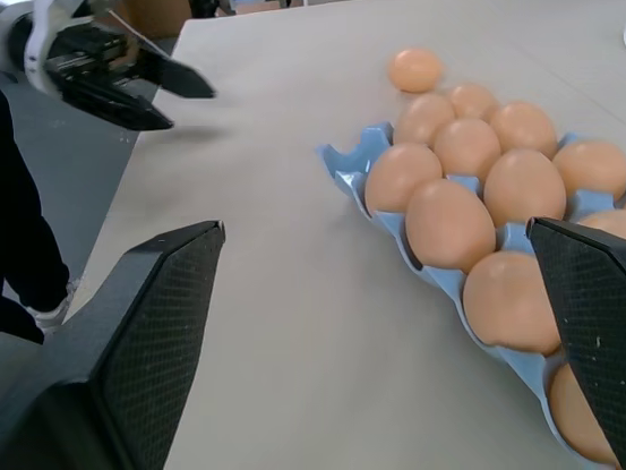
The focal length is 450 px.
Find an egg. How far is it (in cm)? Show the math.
Location: (448, 225)
Endpoints: (407, 216), (494, 234)
Apparent span = √((494 - 407)² + (234 - 216)²) = 89 px
Actual span ≈ 4.2 cm
Distance = focal length · actual span / apparent span = 450 · 4.2 / 89 = 21.2 cm
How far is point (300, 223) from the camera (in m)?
0.29
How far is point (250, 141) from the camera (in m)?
0.37
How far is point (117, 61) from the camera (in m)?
0.34
